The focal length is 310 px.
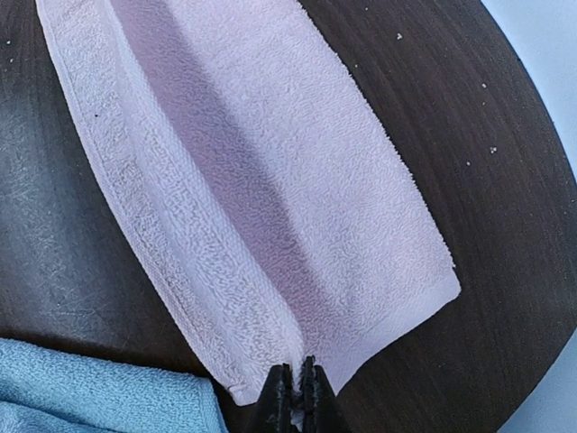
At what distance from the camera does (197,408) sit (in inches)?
4.63

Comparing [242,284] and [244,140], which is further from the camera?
[244,140]

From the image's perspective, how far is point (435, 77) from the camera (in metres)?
0.194

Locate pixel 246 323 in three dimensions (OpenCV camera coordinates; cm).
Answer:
(-2.1, 5.0, 13.4)

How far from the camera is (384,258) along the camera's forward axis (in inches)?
6.53

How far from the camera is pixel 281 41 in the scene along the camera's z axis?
0.167m

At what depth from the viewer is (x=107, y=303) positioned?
132mm

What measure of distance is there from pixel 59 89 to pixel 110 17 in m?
0.055

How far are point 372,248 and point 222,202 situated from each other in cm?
8.5

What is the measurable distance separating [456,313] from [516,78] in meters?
0.231

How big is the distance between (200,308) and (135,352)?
4.5cm

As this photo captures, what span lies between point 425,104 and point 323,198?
104mm

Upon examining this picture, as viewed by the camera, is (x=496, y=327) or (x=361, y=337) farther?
(x=496, y=327)

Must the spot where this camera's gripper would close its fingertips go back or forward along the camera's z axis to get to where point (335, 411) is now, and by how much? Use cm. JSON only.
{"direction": "back", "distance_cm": 2.9}

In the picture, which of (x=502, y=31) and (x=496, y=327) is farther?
(x=502, y=31)

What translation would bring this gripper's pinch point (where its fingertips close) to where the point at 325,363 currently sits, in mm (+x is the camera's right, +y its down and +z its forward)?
(16, 24, 56)

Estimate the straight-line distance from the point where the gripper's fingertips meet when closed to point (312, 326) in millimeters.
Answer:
57

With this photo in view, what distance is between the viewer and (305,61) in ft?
0.553

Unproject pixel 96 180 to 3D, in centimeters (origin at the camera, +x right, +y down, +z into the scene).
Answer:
(-10.3, -1.8, 13.7)

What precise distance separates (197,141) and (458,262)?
0.570 feet

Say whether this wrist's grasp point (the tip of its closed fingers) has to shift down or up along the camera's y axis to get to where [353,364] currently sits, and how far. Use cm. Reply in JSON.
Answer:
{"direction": "down", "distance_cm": 2.9}

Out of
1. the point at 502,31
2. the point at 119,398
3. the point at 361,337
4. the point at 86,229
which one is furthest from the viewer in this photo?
the point at 502,31

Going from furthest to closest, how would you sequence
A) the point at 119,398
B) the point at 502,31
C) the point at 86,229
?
1. the point at 502,31
2. the point at 86,229
3. the point at 119,398

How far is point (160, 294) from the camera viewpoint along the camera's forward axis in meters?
0.137

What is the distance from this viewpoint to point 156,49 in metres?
0.149

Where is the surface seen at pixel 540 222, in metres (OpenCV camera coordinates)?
(0.214, 0.007, 0.204)

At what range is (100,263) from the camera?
0.133 m
